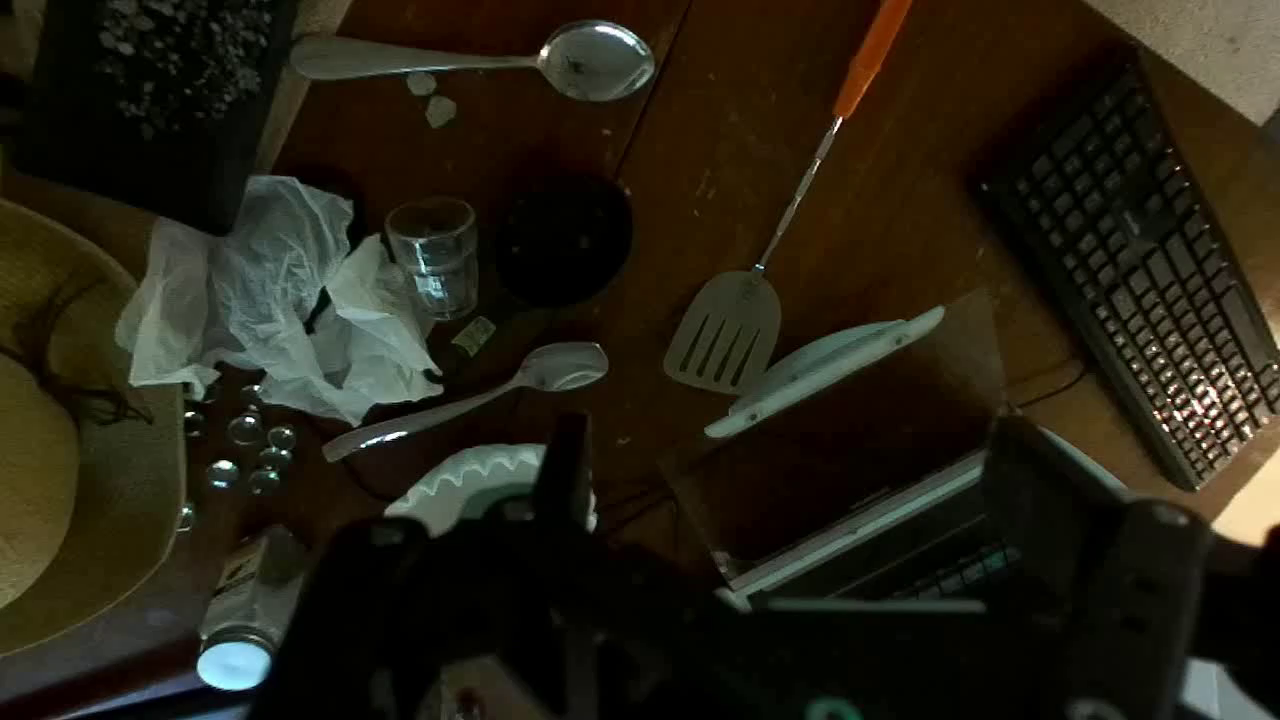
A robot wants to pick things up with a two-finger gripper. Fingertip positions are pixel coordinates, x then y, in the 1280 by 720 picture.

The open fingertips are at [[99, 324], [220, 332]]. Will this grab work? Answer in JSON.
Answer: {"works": true}

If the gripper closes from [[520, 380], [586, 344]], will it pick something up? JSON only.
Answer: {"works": false, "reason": "too_narrow"}

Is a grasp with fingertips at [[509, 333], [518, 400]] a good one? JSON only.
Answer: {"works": false, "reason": "slips"}

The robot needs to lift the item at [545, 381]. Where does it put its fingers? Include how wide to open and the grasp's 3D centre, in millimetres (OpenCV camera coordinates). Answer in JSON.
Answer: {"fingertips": [[548, 329], [557, 395]], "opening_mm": 53, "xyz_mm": [-65, 0, 516]}

